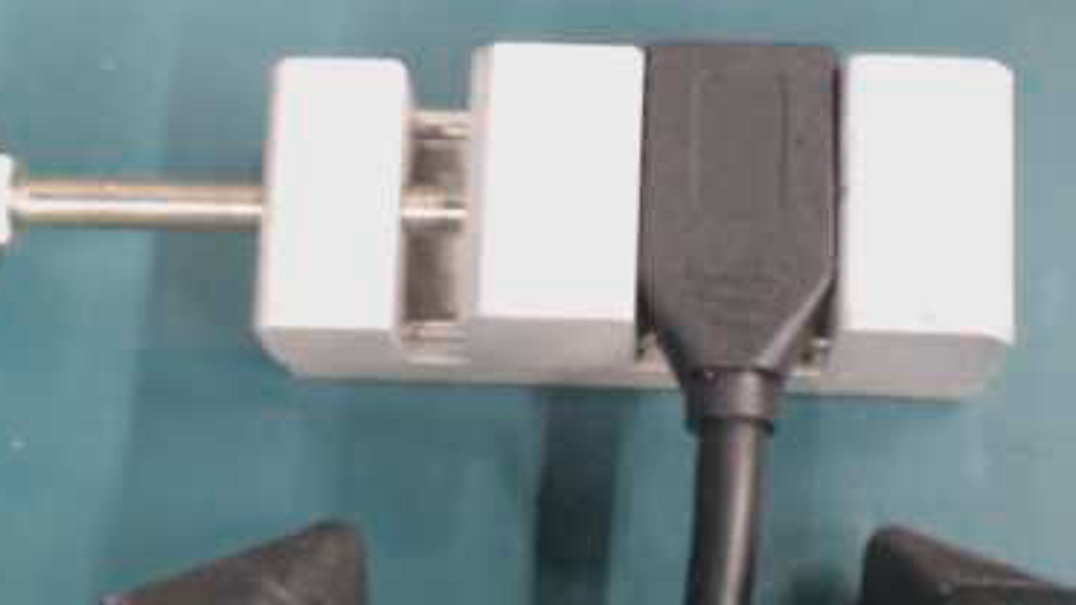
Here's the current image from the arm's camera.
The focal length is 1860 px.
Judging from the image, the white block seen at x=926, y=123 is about twenty-eight millimetres long.
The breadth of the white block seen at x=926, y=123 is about fourteen millimetres.
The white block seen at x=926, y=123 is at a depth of one hundred forty-nine millimetres.
